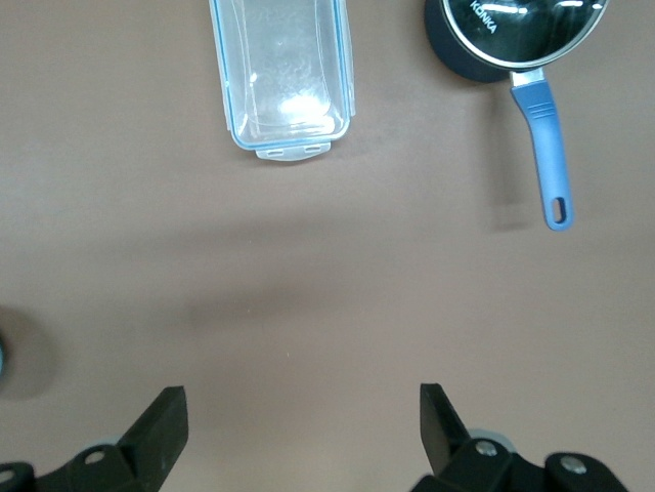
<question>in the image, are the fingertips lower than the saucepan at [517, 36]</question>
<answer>yes</answer>
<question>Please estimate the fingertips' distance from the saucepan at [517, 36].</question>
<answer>0.424 metres</answer>
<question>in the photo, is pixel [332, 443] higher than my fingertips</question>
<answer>no</answer>
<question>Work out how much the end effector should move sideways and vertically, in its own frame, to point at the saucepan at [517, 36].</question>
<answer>0.208 metres right; 0.249 metres up</answer>
